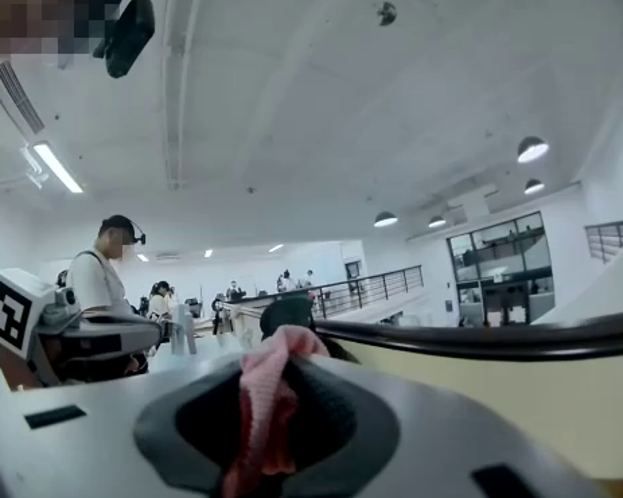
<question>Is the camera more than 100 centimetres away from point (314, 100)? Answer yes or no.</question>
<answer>yes</answer>
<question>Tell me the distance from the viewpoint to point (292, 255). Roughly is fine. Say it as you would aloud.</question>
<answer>five hundred forty centimetres</answer>
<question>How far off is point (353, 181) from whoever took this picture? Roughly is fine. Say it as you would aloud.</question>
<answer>four hundred fifty-eight centimetres</answer>
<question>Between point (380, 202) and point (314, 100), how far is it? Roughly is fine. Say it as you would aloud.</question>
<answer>three hundred fifty-three centimetres</answer>
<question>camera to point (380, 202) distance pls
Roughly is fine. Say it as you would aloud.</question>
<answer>five hundred thirty-seven centimetres</answer>
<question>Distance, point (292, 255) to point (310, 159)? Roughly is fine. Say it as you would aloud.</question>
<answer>two hundred sixty centimetres</answer>
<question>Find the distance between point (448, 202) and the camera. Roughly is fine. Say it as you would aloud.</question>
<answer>five hundred six centimetres</answer>
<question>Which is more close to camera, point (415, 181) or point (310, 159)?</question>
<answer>point (310, 159)</answer>
